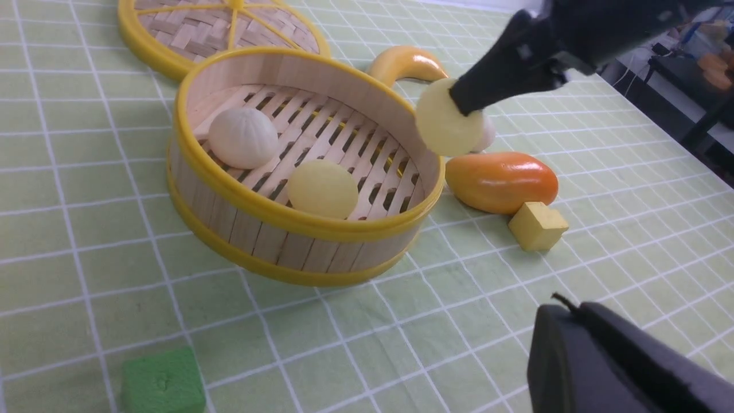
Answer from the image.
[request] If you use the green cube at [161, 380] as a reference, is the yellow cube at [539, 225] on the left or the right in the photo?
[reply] right
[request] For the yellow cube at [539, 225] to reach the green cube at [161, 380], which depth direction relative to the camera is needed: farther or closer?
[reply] closer
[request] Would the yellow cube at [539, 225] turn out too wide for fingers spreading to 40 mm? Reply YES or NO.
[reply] YES
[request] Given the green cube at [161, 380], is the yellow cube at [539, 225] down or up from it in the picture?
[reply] up
